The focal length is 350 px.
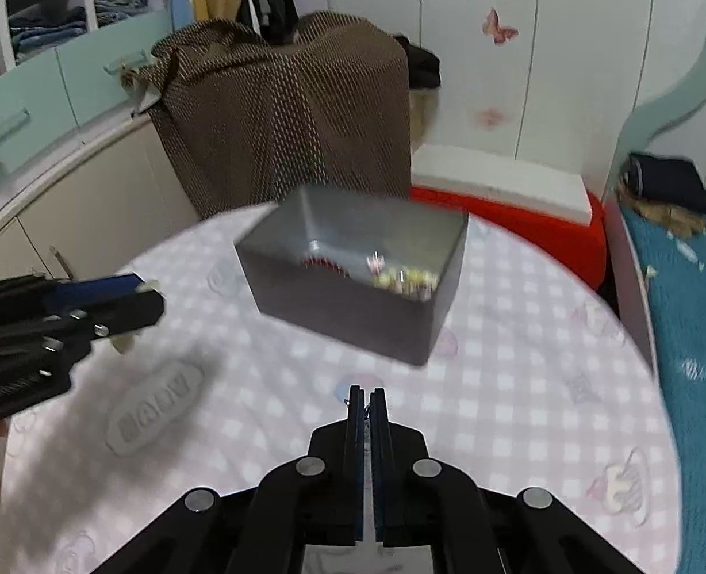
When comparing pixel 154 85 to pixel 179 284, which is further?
pixel 154 85

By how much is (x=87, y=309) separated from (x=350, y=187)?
0.70 metres

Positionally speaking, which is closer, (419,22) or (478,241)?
(478,241)

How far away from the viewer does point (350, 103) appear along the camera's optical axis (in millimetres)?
709

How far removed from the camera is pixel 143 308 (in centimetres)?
14.9

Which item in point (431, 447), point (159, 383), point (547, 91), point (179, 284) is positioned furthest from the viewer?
point (547, 91)

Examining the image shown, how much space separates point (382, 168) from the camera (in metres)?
0.91

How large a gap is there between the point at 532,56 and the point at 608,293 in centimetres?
87.4

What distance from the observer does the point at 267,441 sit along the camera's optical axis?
0.20 metres

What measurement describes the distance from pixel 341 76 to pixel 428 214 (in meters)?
0.56

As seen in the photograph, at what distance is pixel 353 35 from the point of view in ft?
2.32

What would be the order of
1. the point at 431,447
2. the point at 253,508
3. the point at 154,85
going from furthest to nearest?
the point at 154,85 → the point at 431,447 → the point at 253,508

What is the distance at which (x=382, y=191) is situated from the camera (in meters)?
0.95

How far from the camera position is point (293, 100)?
59.5 cm

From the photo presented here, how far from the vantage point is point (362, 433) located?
0.317 ft

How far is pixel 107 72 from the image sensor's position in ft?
2.04

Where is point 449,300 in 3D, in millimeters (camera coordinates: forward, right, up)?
(250, 69, -9)

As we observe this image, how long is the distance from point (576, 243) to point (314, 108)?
33.69 inches

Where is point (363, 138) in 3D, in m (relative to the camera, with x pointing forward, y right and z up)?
(0.794, 0.023, 0.352)

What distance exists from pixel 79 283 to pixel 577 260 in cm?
120.4

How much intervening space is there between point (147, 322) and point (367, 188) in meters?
0.79

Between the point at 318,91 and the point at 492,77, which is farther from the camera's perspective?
the point at 492,77

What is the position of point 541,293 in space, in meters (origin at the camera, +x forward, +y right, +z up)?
(0.271, 0.159, -0.004)
